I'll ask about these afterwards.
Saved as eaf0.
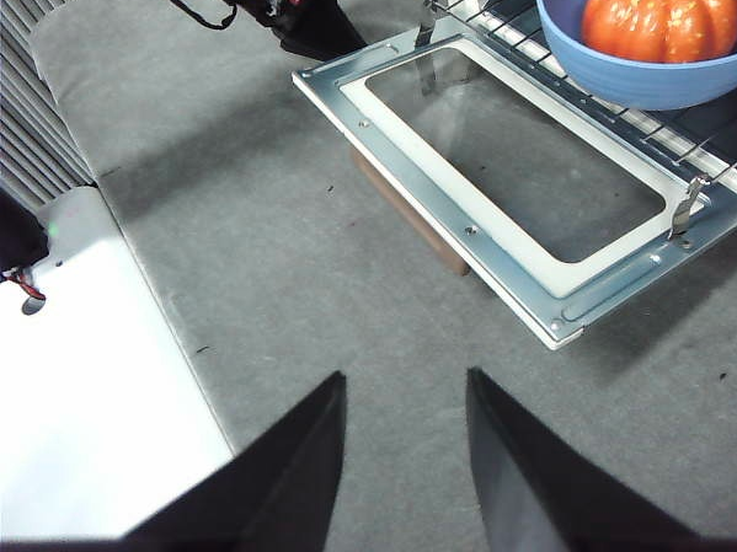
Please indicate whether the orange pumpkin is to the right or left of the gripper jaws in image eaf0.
right
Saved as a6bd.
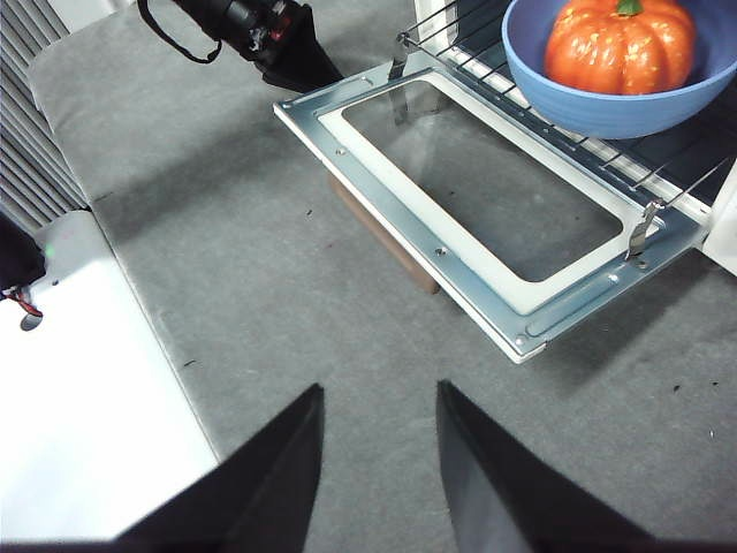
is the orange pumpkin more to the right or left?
right
